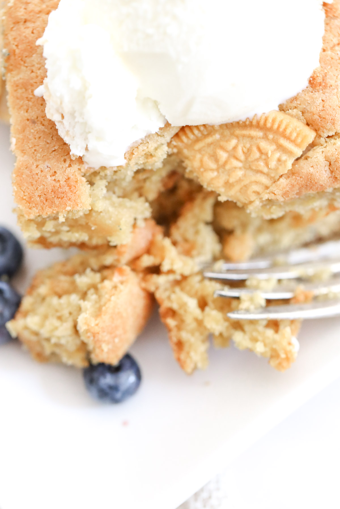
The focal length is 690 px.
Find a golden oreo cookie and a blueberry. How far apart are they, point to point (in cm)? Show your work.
Golden oreo cookie: at (242, 153), depth ≈ 17.8 cm
Blueberry: at (113, 380), depth ≈ 19.7 cm
Gap across the image ≈ 7.1 cm
Depth gap = 19.7 - 17.8 = 1.9 cm
Straight-line distance = √(gap across the image² + depth gap²) = √(7.1² + 1.9²) = 7.3 cm
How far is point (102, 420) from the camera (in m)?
0.20
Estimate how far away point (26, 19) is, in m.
0.18
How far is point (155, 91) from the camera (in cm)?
16.9
